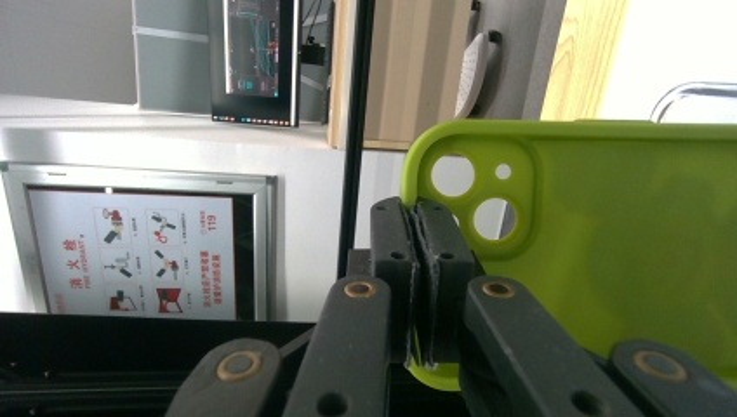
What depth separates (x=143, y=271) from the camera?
126.5cm

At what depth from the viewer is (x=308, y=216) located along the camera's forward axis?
1299 mm

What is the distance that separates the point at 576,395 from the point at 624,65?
0.246 m

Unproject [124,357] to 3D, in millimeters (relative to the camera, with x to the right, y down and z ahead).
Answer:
(-747, 454, 1137)

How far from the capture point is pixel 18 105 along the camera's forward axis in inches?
60.73

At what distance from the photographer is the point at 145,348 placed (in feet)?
3.780

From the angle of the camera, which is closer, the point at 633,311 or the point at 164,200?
the point at 633,311

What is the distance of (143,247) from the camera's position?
4.068 feet

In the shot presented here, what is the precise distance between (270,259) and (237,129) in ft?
1.734

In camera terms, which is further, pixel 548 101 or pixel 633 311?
pixel 548 101

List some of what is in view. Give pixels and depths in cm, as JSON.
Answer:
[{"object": "lime-green plastic phone case", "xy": [609, 242], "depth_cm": 12.7}]

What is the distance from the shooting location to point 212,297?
1.330 m

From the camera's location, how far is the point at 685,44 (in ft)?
0.627

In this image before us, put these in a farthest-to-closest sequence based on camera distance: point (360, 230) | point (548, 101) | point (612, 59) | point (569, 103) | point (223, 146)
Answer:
point (360, 230)
point (223, 146)
point (548, 101)
point (569, 103)
point (612, 59)

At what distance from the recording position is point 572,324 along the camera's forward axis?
0.139 meters

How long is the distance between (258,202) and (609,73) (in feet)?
3.725

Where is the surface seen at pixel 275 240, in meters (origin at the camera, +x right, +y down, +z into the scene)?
(-0.327, 0.113, 1.310)

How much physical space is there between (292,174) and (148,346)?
0.695 m
